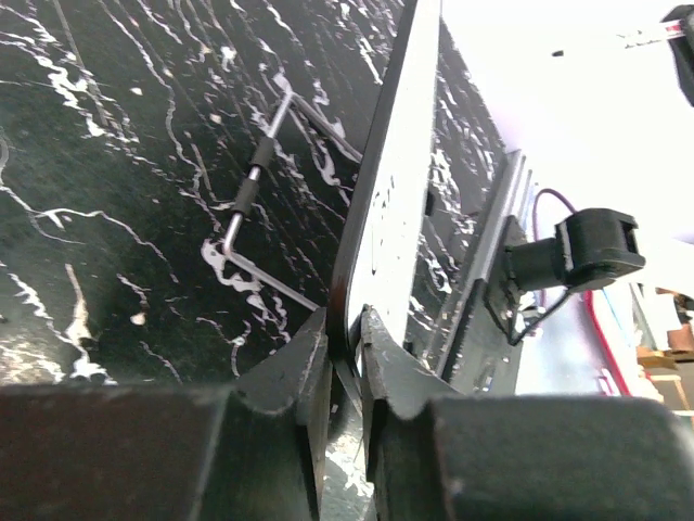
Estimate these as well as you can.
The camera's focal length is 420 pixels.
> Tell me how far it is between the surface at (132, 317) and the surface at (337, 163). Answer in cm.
In the real scene, the surface at (132, 317) and the surface at (337, 163) are separated by 20.7 cm, point to point.
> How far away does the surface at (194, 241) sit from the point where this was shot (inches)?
The depth of the surface at (194, 241) is 9.3 in.
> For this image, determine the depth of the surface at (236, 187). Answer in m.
From the lens, the surface at (236, 187) is about 0.267 m away.
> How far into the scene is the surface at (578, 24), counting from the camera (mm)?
The surface at (578, 24) appears at a camera distance of 614 mm.
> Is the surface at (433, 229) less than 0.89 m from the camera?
yes
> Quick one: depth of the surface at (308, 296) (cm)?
Relative to the camera, the surface at (308, 296) sits at a depth of 29.0 cm.
